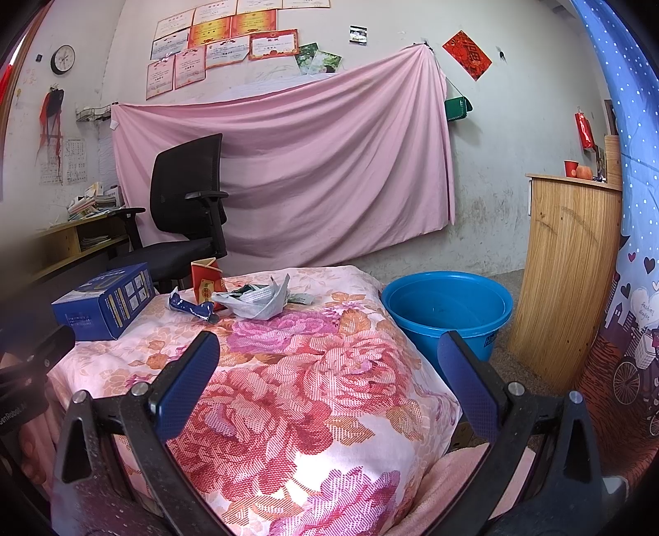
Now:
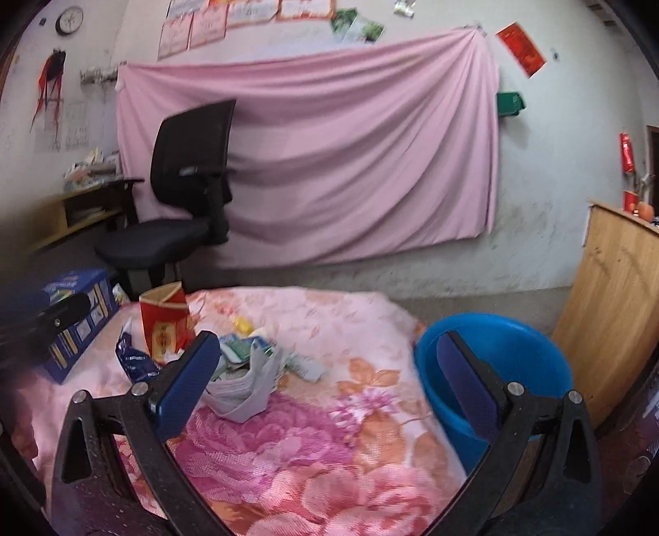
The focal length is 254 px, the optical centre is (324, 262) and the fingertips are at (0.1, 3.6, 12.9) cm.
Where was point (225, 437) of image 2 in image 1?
[257, 327]
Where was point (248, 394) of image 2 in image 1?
[271, 297]
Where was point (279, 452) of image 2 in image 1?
[293, 331]
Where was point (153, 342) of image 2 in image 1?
[199, 294]
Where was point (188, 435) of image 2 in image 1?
[233, 331]
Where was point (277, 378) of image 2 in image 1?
[286, 298]
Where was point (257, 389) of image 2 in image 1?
[277, 293]
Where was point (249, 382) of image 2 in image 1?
[271, 290]
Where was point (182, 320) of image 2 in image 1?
[217, 281]
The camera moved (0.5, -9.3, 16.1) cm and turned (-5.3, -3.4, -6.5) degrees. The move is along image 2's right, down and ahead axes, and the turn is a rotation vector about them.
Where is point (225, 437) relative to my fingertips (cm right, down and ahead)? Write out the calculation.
In image 1: (257, 327)
Lens distortion: too large to triangulate
Estimated depth ≈ 15.3 cm
Right of the camera ≈ -7.9 cm
Down from the camera ≈ 13.8 cm
Offset = (right, down, depth) - fingertips = (-7.9, 13.8, 15.3) - (0.1, 3.6, 12.9) = (-8.0, 10.2, 2.4) cm
Between the fingers? no
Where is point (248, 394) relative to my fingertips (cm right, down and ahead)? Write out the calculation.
In image 1: (271, 297)
Lens distortion: too large to triangulate
Estimated depth ≈ 17.2 cm
Right of the camera ≈ -6.0 cm
Down from the camera ≈ 10.3 cm
Offset = (right, down, depth) - fingertips = (-6.0, 10.3, 17.2) - (0.1, 3.6, 12.9) = (-6.1, 6.7, 4.3) cm
Between the fingers? no
